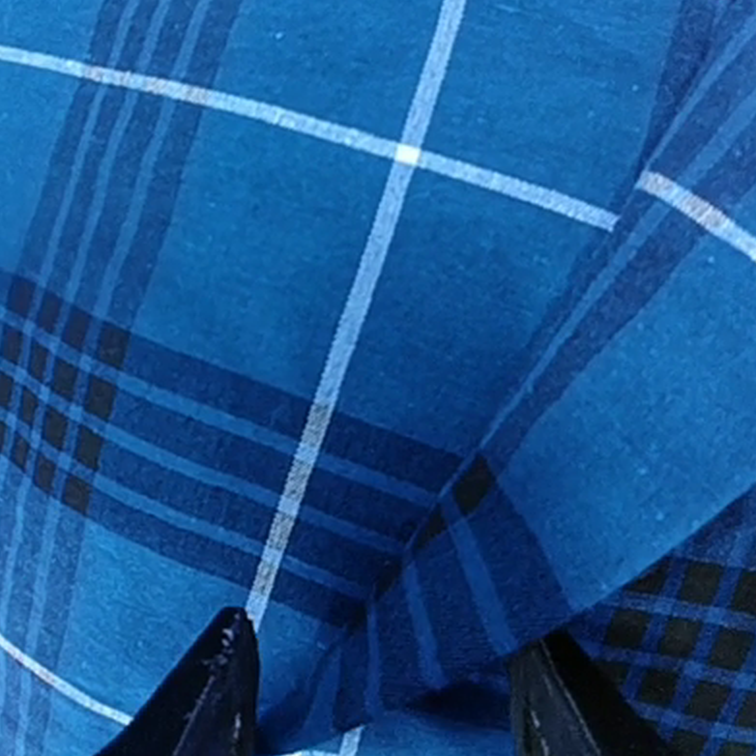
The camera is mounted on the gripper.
Input: Is the closest approach of the TCP's axis to the cloth seen at 352,238 within 1 inch?
A. No B. Yes
Output: A. No
Input: The cloth seen at 352,238: still ahead of the fingertips after they advance 0.7 inches in the direction they face?
A. Yes B. No
Output: A. Yes
